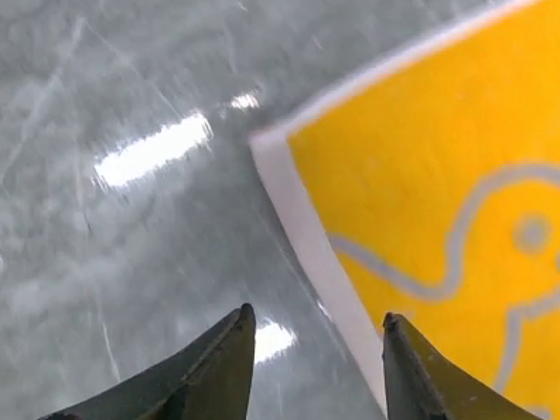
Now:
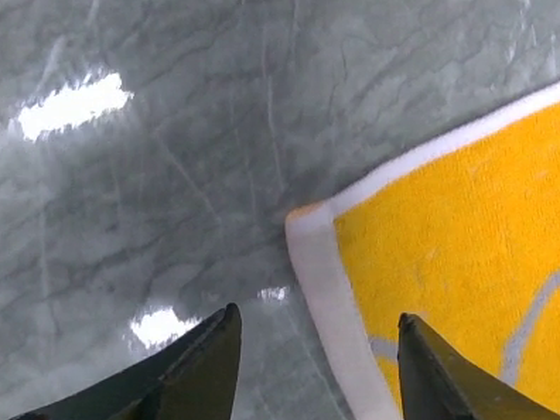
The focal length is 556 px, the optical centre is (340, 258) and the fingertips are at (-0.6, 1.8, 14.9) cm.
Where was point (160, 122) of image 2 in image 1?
[154, 74]
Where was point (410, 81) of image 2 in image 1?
[339, 30]
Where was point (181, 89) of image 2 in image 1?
[167, 48]
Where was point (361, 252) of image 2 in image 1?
[312, 164]
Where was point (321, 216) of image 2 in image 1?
[278, 135]
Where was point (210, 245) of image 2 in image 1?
[195, 164]
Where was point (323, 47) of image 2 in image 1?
[267, 9]
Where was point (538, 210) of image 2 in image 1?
[459, 125]
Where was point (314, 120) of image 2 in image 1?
[266, 63]
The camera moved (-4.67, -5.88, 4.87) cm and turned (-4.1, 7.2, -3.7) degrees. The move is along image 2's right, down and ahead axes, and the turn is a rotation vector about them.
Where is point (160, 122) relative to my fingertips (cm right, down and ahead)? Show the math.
In image 1: (154, 74)
Lens distortion: small
Corrected for the turn = (154, 74) rotated by (4.1, -7.2, 3.7) degrees = (81, 3)
Parallax in y = 3 - 122 = -119 px
Pixels from centre = 3 - 258 = -255 px
Depth = (focal length * move down - pixels from centre * move ahead) / parallax = (556 * (-5.88) - (-255) * 4.87) / (-119) = (-3269.28 - (-1241.85)) / (-119) = -2027.43 / (-119) = 17.0 cm
Right of the camera = (x - centre x) * depth / focal length = (160 - 340) * 17.0 / 556 = -5.5 cm
Down from the camera = (y - centre y) * depth / focal length = (122 - 258) * 17.0 / 556 = -4.2 cm
From the fingertips = (right, down, depth) - fingertips = (-5.5, -4.2, 17.0) - (-0.6, 1.8, 14.9) = (-4.9, -6.0, 2.1) cm
Between the fingers? no
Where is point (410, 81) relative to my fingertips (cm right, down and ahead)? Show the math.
In image 1: (339, 30)
Lens distortion: small
Corrected for the turn = (339, 30) rotated by (4.1, -7.2, 3.7) degrees = (284, -22)
Parallax in x = 284 - 410 = -126 px
Pixels from centre = 284 - 340 = -56 px
Depth = (focal length * move right - pixels from centre * move ahead) / parallax = (556 * (-4.67) - (-56) * 4.87) / (-126) = (-2596.52 - (-272.72)) / (-126) = -2323.8 / (-126) = 18.4 cm
Right of the camera = (x - centre x) * depth / focal length = (410 - 340) * 18.4 / 556 = 2.3 cm
Down from the camera = (y - centre y) * depth / focal length = (81 - 258) * 18.4 / 556 = -5.9 cm
From the fingertips = (right, down, depth) - fingertips = (2.3, -5.9, 18.4) - (-0.6, 1.8, 14.9) = (2.9, -7.7, 3.5) cm
Between the fingers? no
